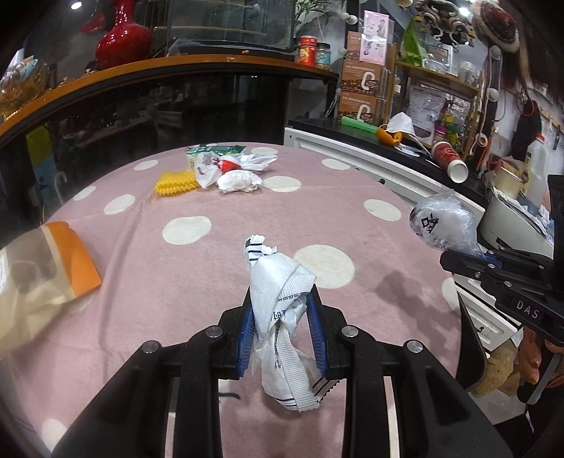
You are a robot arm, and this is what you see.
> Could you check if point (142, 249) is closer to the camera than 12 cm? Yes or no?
No.
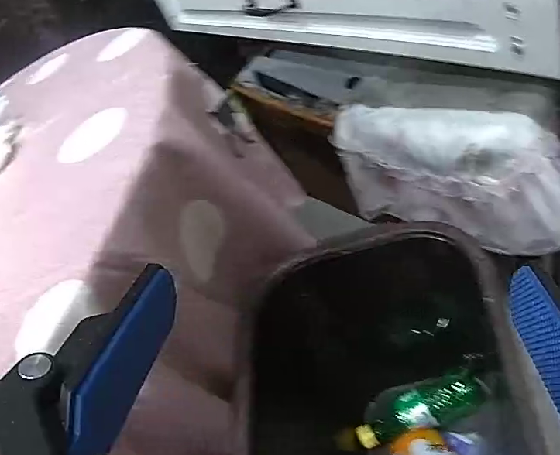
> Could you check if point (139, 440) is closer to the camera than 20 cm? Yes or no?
No.
